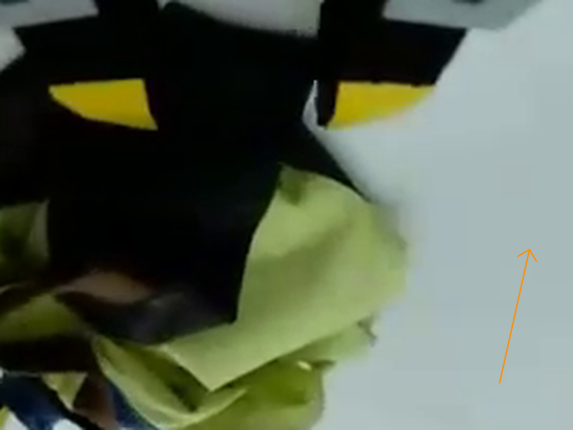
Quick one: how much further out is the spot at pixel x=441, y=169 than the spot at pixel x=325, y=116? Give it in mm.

32 mm

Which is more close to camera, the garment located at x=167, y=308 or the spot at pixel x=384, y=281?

the garment located at x=167, y=308

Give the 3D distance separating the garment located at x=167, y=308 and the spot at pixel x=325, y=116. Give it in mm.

71 mm

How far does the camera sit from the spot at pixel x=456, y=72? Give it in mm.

130 mm

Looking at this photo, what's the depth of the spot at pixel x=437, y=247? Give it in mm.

175 mm

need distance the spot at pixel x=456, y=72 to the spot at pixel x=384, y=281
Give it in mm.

81 mm

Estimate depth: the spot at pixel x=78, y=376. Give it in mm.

128 mm

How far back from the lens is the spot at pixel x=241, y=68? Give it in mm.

128 mm

